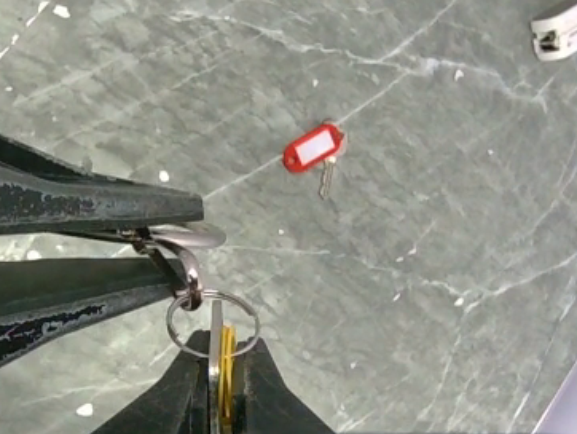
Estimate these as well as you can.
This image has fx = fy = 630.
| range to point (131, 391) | 408 mm |
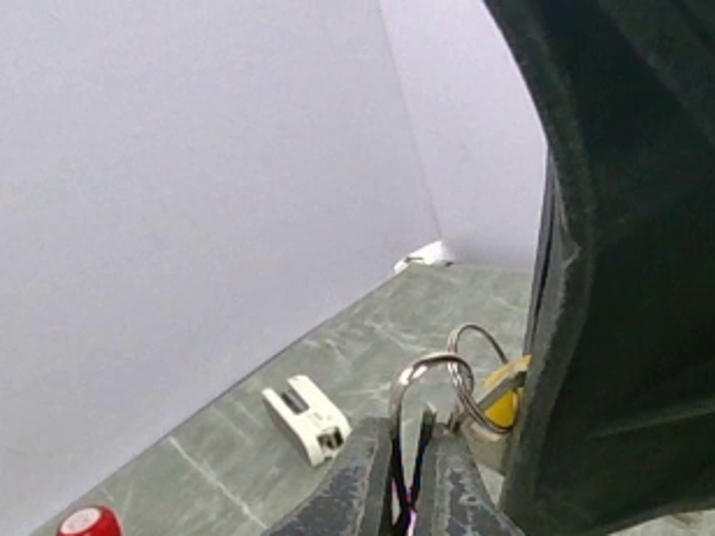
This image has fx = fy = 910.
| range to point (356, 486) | 110 mm |
